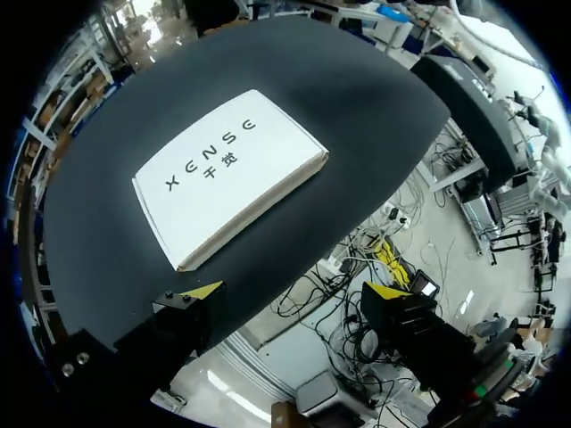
Measure the surface at (413, 119) to the surface at (417, 261), straight line.
40.1 inches.
Which is closer to where the photo was taken from, the surface at (365, 156) or the surface at (345, 349)?
The surface at (365, 156).
Estimate the distance from the camera to the surface at (417, 261).
39.3 inches.
